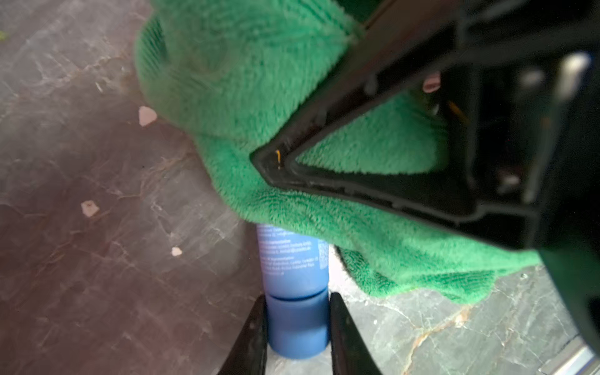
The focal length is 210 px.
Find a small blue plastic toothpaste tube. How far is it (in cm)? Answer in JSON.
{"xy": [294, 255], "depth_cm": 8.2}
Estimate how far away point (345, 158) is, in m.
0.064
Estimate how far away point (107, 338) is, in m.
0.099
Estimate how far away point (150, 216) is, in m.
0.102
